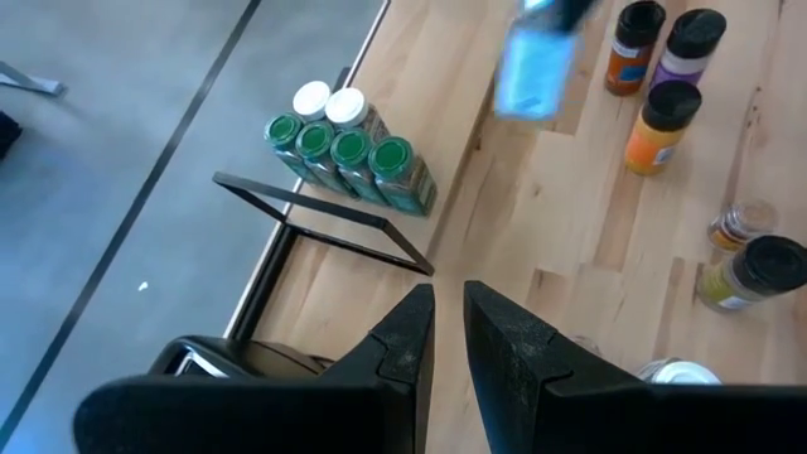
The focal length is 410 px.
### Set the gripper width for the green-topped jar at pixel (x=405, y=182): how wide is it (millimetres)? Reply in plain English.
56 millimetres or so.

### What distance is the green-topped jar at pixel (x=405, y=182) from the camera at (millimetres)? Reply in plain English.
Approximately 399 millimetres.

